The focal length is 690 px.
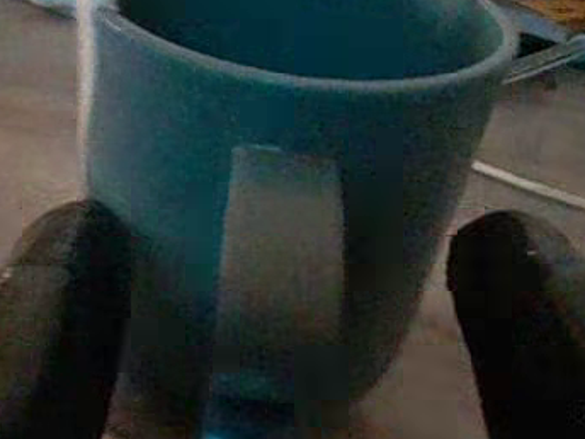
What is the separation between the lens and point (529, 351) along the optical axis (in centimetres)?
7.8

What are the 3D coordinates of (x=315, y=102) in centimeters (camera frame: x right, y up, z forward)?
(0.3, 1.5, 9.1)

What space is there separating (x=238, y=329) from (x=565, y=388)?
33 millimetres

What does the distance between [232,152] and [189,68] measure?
0.013 m

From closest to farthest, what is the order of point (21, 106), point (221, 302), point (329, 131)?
point (221, 302), point (329, 131), point (21, 106)

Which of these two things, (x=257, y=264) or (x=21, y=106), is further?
(x=21, y=106)

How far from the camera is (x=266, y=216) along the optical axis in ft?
0.270

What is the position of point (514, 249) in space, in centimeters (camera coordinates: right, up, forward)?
(2.8, -0.4, 9.0)

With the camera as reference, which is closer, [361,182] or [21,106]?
[361,182]

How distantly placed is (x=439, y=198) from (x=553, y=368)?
42mm

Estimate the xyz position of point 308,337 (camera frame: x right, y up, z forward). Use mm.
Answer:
(2, -12, 73)

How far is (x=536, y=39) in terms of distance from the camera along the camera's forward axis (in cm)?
34.8

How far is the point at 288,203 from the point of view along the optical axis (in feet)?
0.279

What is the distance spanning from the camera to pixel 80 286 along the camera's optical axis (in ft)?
0.247

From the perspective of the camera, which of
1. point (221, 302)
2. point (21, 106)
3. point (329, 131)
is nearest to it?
point (221, 302)

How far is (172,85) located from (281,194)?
0.023 m

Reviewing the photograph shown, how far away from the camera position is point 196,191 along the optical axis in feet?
0.326

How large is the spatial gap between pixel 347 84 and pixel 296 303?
0.033 meters

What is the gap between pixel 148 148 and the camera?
10.1 centimetres

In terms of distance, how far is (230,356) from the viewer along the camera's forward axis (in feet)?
0.236

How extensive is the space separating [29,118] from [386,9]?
0.473 ft

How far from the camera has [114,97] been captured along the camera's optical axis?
4.06 inches

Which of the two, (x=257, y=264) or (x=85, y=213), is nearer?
(x=257, y=264)
